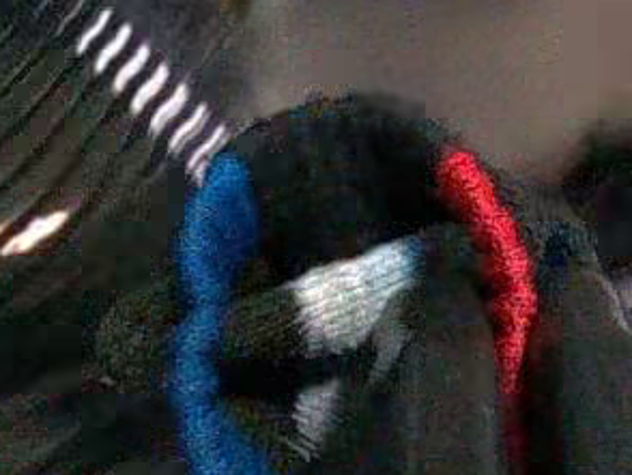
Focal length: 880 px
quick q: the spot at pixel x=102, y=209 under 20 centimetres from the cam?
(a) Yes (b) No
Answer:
b
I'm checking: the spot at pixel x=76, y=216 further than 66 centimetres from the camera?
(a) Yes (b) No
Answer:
b
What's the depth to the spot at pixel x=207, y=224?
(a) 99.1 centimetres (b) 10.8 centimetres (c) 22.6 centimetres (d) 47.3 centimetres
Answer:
b
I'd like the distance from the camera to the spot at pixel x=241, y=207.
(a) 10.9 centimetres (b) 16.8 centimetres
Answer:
a
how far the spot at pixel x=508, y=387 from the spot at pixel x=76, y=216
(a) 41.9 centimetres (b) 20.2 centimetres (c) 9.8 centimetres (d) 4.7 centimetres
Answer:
a
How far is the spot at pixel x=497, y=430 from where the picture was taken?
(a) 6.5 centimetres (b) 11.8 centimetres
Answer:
a
